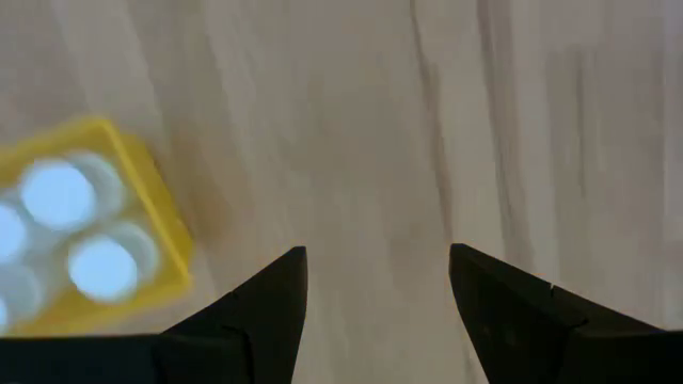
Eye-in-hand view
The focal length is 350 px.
the yellow basket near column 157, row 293 left-right relation to gripper - left
the yellow basket approach depth from the jaw tips - 83mm
wrist cam up-down from the tool axis to the yellow basket - down by 75mm
